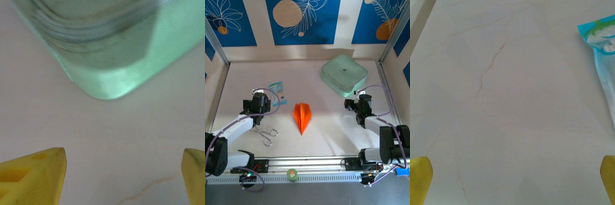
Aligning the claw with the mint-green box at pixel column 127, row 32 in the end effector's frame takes 2 millimetres right and 52 millimetres up.
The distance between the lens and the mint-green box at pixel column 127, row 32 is 116 millimetres.
